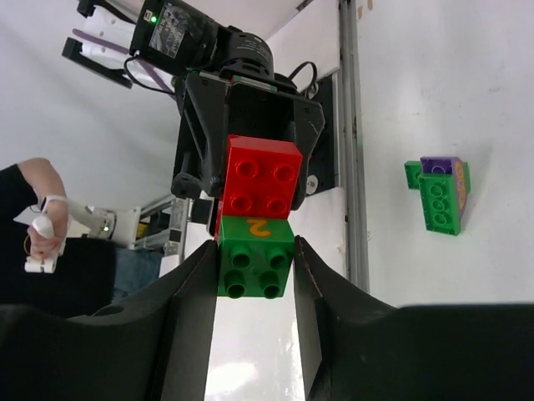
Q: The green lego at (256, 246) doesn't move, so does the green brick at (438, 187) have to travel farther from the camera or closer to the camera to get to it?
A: closer
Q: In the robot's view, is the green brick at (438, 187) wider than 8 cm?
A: nope
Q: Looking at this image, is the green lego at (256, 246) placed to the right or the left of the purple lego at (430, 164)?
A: left
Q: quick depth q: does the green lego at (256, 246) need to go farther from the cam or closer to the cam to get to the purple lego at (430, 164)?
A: farther
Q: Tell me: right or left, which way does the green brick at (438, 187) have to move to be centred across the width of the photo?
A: left
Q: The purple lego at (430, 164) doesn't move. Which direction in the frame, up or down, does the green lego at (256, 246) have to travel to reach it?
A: up
